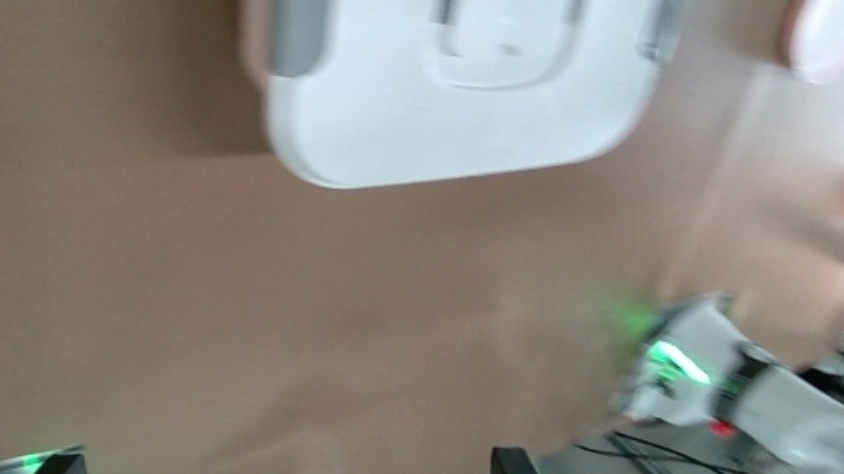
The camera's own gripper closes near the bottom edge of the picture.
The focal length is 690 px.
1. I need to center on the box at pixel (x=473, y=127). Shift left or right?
right
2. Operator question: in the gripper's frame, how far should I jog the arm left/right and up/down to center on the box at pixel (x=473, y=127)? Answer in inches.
right by 4.3 in / up by 3.5 in
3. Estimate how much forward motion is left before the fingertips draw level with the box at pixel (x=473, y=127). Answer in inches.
around 13.4 in
